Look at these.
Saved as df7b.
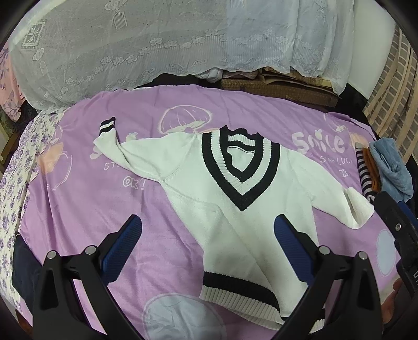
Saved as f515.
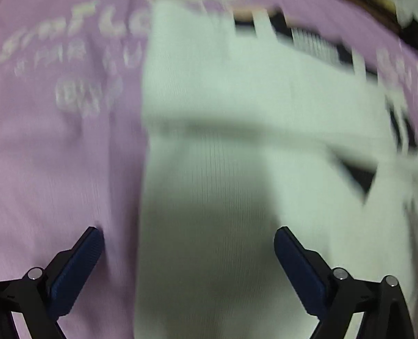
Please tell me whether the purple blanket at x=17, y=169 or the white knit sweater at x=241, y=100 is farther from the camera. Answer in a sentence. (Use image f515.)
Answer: The white knit sweater is further away.
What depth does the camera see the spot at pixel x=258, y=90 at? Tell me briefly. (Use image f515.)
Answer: Roughly 0.160 m.
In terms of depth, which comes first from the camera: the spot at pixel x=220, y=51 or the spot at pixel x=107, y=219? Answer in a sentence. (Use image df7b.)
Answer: The spot at pixel x=107, y=219 is closest.
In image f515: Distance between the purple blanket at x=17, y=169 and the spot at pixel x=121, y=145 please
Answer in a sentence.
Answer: I get 0.080 m.
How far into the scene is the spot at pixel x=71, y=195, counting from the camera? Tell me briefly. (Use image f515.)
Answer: Roughly 0.107 m.
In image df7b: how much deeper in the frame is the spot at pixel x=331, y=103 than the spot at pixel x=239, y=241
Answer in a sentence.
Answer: I'd say 0.412 m.
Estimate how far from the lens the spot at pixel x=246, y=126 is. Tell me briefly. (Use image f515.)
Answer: Depth: 0.145 m.
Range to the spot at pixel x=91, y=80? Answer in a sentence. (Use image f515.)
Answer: I'd say 0.139 m.
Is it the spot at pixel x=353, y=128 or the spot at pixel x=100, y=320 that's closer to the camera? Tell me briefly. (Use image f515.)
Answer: Going with the spot at pixel x=100, y=320.
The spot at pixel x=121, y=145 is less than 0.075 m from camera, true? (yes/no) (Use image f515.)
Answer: No
